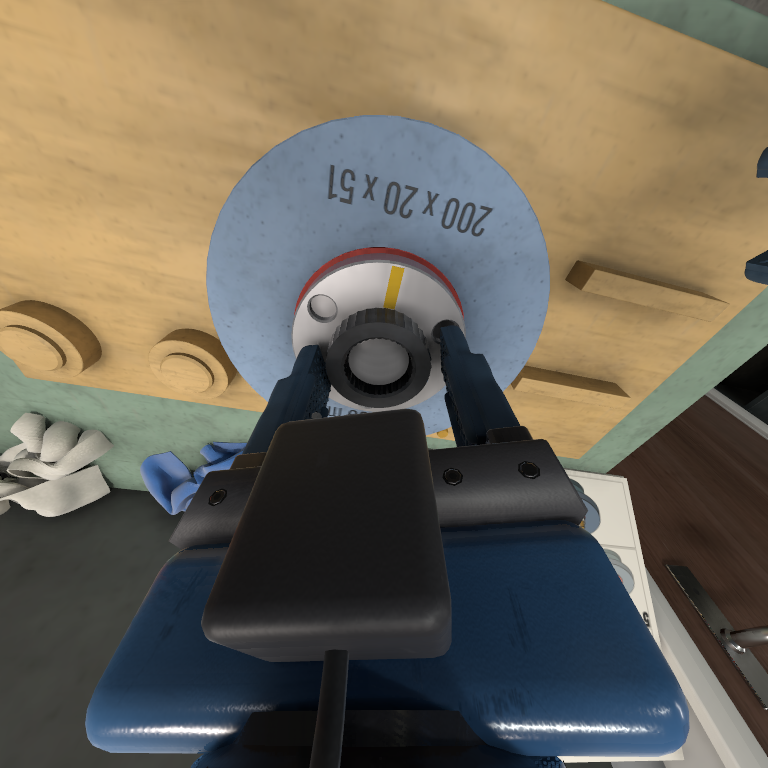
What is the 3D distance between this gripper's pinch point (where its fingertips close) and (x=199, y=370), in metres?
0.189

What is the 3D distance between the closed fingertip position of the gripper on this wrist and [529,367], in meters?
0.190

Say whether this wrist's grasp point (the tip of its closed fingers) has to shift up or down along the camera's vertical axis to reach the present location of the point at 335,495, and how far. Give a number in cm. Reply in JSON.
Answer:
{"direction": "down", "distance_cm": 3.3}

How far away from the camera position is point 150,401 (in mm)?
327

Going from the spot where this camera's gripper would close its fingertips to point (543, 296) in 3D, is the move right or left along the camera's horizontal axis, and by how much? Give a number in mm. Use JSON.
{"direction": "right", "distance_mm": 91}

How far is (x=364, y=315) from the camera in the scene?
0.135 meters

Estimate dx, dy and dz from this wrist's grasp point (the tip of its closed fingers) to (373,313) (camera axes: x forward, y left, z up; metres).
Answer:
(-0.022, 0.004, 0.019)

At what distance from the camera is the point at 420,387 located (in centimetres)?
15.3

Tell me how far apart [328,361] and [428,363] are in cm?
5.1

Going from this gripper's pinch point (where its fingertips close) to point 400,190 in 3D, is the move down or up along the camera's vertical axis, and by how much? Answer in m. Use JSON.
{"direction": "up", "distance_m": 0.072}

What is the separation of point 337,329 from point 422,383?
2.11 inches

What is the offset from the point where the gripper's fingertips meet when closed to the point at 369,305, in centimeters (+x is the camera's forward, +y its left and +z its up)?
(-1.5, 0.6, 2.5)

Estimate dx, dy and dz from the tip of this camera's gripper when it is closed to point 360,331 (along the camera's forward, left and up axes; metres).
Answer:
(-0.027, 0.010, 0.009)

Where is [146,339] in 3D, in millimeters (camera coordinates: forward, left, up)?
(261, 224, 42)

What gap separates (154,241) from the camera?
0.683 feet

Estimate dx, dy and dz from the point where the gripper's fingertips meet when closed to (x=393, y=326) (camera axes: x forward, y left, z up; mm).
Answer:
(-28, -6, 11)

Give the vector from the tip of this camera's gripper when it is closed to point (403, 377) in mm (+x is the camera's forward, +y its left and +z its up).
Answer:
(2, -12, -12)

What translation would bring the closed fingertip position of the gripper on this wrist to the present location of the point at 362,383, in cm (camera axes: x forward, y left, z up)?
(0.3, 1.1, -1.5)

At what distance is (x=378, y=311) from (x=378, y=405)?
54 millimetres

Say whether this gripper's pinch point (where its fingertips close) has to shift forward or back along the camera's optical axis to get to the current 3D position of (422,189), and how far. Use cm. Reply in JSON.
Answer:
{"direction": "back", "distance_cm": 3.3}
